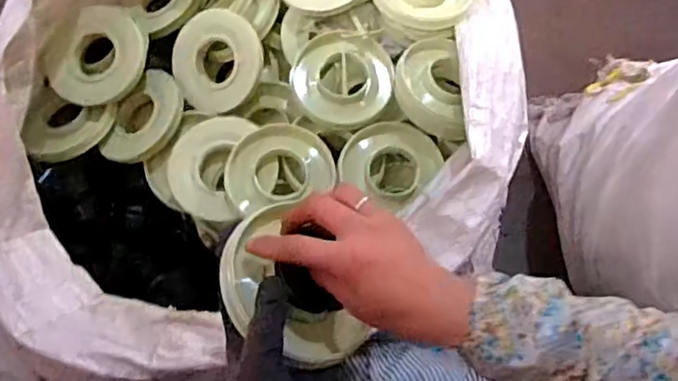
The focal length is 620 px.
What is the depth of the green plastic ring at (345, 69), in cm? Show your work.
Edge pixels: (289, 80), (393, 80)
Physical size ~ 13.3 cm
Apparent size = 393 - 289 = 104 px
Distance from the camera = focal length * physical size / apparent size = 620 * 13.3 / 104 = 79.3 cm
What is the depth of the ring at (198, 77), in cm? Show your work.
Edge pixels: (217, 8), (217, 114)
Physical size ~ 13.8 cm
Apparent size = 114 - 8 = 106 px
Distance from the camera = focal length * physical size / apparent size = 620 * 13.8 / 106 = 80.7 cm
